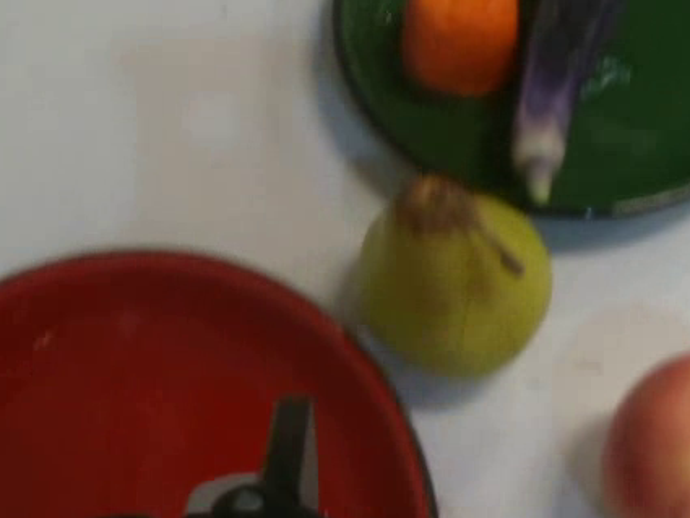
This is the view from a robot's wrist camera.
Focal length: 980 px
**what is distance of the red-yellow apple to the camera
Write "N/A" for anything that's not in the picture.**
33 centimetres

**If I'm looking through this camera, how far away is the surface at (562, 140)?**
42 centimetres

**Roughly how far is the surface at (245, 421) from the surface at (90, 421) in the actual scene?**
6 centimetres

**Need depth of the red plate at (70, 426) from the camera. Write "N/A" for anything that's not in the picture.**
41 centimetres

